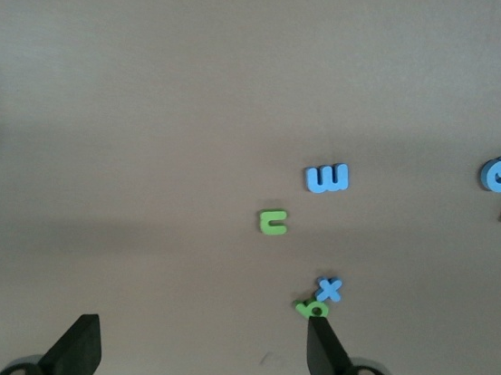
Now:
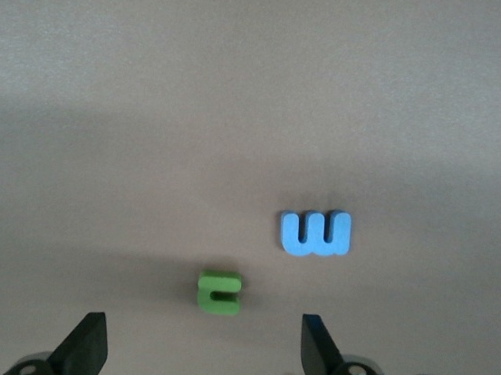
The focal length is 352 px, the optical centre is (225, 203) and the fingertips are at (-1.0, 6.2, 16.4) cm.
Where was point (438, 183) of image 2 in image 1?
[397, 140]
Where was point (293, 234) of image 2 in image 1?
[314, 180]
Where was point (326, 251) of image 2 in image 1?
[335, 188]
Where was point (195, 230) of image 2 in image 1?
[254, 184]
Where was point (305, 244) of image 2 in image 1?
[322, 185]
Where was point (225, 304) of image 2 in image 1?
[278, 228]
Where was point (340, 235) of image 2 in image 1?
[342, 178]
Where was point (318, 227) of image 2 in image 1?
[328, 174]
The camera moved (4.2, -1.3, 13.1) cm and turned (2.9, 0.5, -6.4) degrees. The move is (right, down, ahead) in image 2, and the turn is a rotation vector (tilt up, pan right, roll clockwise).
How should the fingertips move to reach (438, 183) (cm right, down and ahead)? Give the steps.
Same point in image 1: (397, 140)
Lens distortion: small
With the camera's turn undone = (397, 140) rotated by (-2.9, -0.5, 6.4) degrees = (397, 178)
Parallax in x = 397 - 438 = -41 px
Pixels from centre = 397 - 225 = 172 px
Depth = (focal length × move right - pixels from centre × move ahead) / parallax = (352 × 4.2 - 172 × 13.1) / (-41) = (1478.4 - 2253.2) / (-41) = -774.8 / (-41) = 18.9 cm
Right of the camera = (x - centre x) × depth / focal length = (438 - 225) × 18.9 / 352 = 11.4 cm
Down from the camera = (y - centre y) × depth / focal length = (183 - 203) × 18.9 / 352 = -1.1 cm
From the fingertips = (right, down, depth) - fingertips = (11.4, -1.1, 18.9) - (-1.0, 6.2, 16.4) = (12.4, -7.3, 2.5) cm
Is that point where the fingertips would close? no
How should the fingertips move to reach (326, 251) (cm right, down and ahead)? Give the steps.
Same point in image 1: (335, 188)
Lens distortion: small
With the camera's turn undone = (335, 188) rotated by (-2.9, -0.5, 6.4) degrees = (332, 218)
Parallax in y = 218 - 251 = -33 px
Pixels from centre = 218 - 203 = 15 px
Depth = (focal length × move down - pixels from centre × move ahead) / parallax = (352 × (-1.3) - 15 × 13.1) / (-33) = (-457.6 - 196.5) / (-33) = -654.1 / (-33) = 19.8 cm
Right of the camera = (x - centre x) × depth / focal length = (326 - 225) × 19.8 / 352 = 5.7 cm
Down from the camera = (y - centre y) × depth / focal length = (251 - 203) × 19.8 / 352 = 2.7 cm
From the fingertips = (right, down, depth) - fingertips = (5.7, 2.7, 19.8) - (-1.0, 6.2, 16.4) = (6.7, -3.5, 3.4) cm
Is that point where the fingertips would close? no
